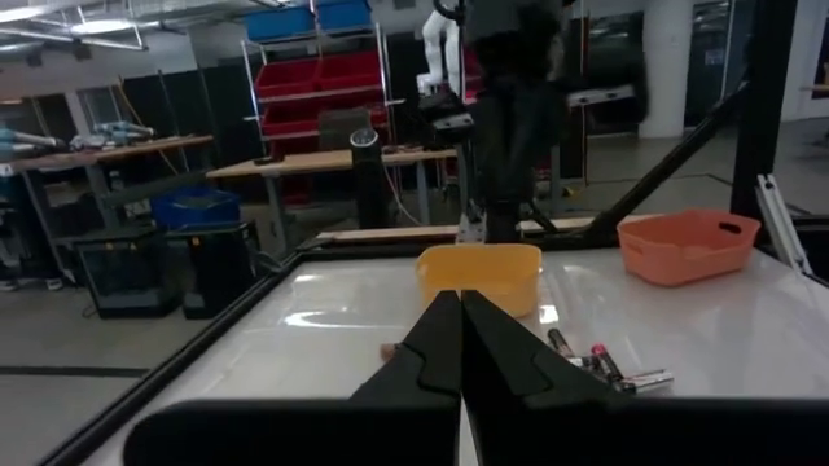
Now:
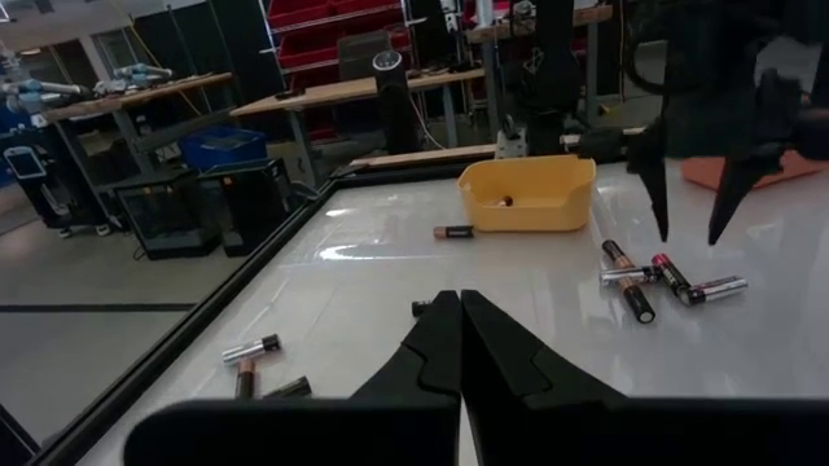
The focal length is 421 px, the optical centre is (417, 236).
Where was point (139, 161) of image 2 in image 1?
[105, 215]
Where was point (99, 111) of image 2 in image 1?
[71, 165]
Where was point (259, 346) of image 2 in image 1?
hidden
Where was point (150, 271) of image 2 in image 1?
[100, 330]
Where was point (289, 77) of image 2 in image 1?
[269, 143]
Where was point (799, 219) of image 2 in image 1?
[722, 315]
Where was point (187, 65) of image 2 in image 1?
[170, 125]
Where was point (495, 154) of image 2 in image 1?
[456, 237]
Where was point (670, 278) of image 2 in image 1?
[606, 369]
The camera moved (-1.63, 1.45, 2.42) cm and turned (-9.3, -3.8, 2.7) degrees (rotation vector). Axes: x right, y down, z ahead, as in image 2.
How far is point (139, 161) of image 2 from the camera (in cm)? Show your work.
Match in image 1: (105, 215)
Lens distortion: small
With the camera's turn undone = (105, 215) rotated by (9.3, 3.8, -2.7) degrees = (139, 162)
Parallax in y = 162 − 161 = 1 px, too small to triangulate
Estimated depth ≈ 317.2 cm
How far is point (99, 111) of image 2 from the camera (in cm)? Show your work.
Match in image 1: (71, 165)
Lens distortion: small
With the camera's turn undone = (71, 165) rotated by (9.3, 3.8, -2.7) degrees = (99, 114)
Parallax in y = 114 − 111 = 3 px, too small to triangulate
Estimated depth ≈ 302.8 cm
